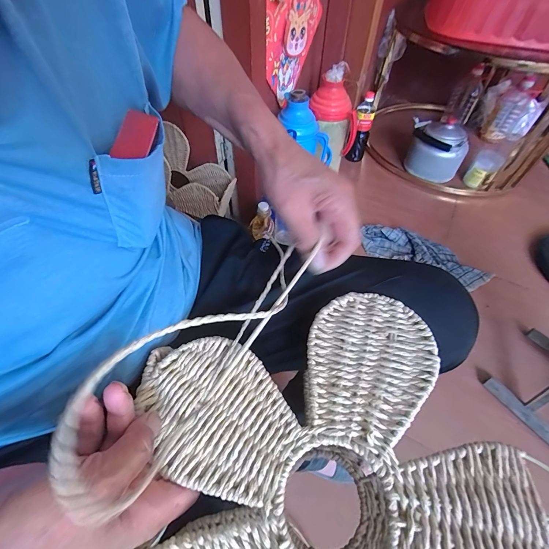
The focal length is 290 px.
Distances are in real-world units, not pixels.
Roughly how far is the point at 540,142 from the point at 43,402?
1.668 m

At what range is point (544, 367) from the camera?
2.438ft

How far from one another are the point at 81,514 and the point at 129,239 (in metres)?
0.187

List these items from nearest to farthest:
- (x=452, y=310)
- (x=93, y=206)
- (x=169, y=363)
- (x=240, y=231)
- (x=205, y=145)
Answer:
(x=93, y=206)
(x=169, y=363)
(x=452, y=310)
(x=240, y=231)
(x=205, y=145)

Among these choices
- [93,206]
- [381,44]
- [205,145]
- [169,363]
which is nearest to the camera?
[93,206]

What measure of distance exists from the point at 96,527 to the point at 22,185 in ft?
0.643

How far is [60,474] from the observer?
0.145m

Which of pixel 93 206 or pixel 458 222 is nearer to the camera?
pixel 93 206

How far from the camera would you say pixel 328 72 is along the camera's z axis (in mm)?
925

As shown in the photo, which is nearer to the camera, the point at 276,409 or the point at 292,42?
the point at 276,409

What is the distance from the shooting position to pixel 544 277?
0.917 m

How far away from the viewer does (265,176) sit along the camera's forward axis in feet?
0.940

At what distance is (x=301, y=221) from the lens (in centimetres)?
28.5

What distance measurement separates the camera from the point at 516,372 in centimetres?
75.7

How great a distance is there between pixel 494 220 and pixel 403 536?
1.309 meters

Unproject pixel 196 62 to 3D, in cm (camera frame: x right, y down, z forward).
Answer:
(-8.5, -23.3, 31.8)

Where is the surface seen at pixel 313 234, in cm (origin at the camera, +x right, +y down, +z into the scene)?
(3.9, -4.0, 29.1)

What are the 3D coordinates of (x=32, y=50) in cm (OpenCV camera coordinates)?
(-12.3, -11.4, 14.8)

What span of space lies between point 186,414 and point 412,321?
0.221 m

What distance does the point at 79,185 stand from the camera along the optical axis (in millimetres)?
192

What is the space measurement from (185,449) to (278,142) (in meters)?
0.281

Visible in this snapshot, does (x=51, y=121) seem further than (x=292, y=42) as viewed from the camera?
No

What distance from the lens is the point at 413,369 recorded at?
254 mm
